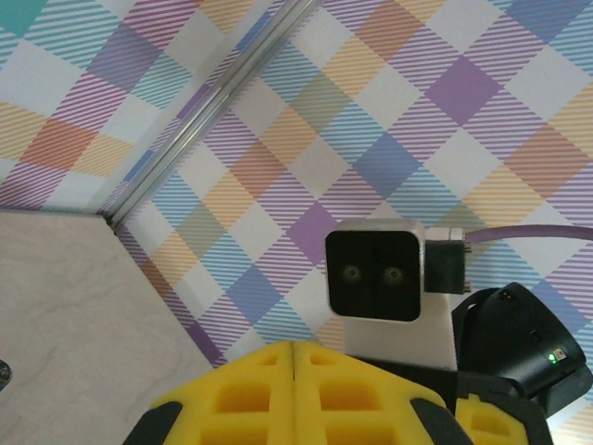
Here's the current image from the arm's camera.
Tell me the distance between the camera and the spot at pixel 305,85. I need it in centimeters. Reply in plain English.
69.9 centimeters from the camera.
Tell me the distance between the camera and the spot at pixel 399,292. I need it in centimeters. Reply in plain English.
15.5 centimeters from the camera.
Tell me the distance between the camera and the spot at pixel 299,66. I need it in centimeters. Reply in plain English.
70.4 centimeters from the camera.
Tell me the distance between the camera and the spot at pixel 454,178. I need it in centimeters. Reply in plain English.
61.2 centimeters from the camera.
